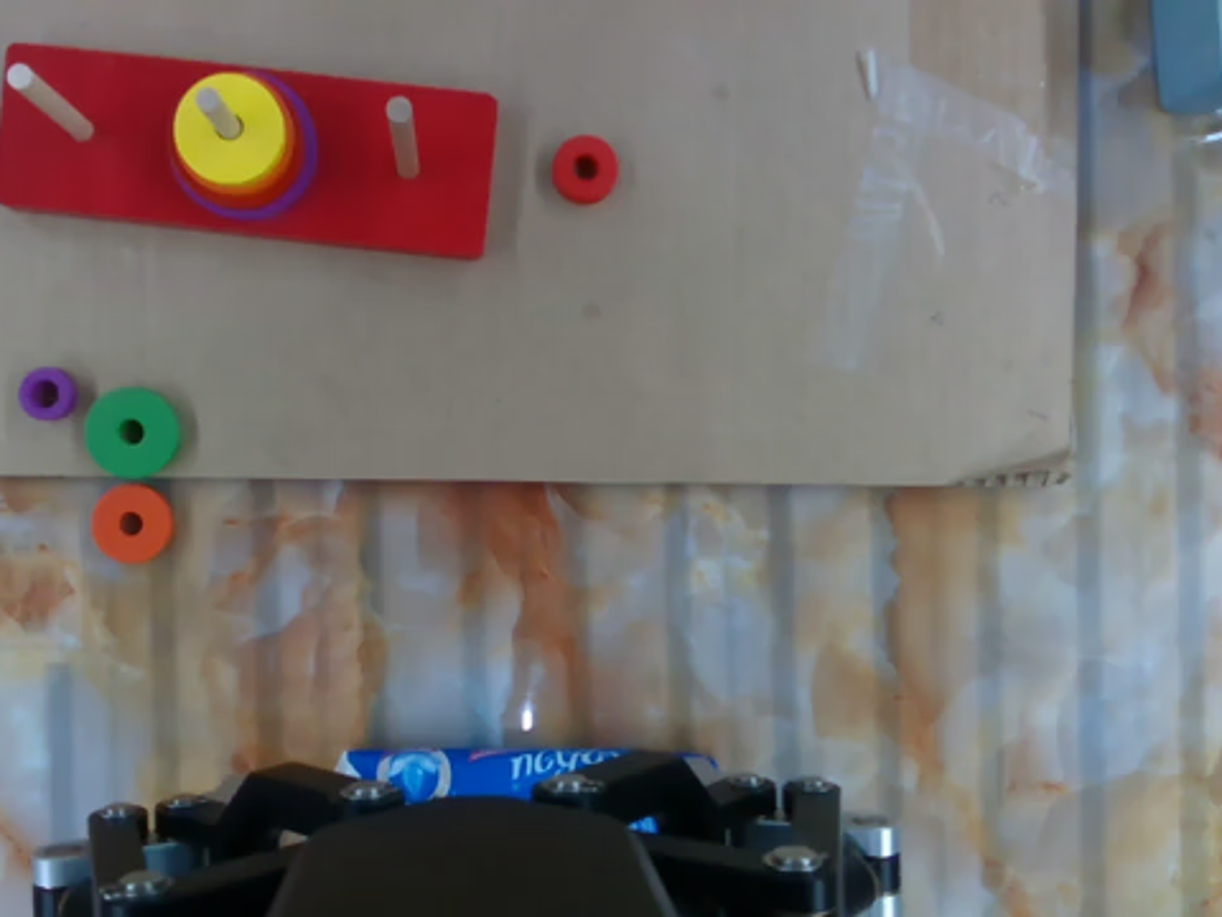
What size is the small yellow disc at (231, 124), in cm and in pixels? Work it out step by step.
Physical span: about 3.9 cm
Endpoints: (231, 75), (231, 192)
Apparent span = 192 - 75 = 117 px
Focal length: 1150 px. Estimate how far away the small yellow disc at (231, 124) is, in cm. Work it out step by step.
Distance from the camera = focal length * physical span / apparent span = 1150 * 3.9 / 117 = 38.3 cm
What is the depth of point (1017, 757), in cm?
44.8
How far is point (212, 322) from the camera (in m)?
0.430
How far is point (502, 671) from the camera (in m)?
0.443
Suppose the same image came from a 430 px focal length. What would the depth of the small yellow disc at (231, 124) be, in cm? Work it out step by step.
Distance from the camera = focal length * physical span / apparent span = 430 * 3.9 / 117 = 14.3 cm
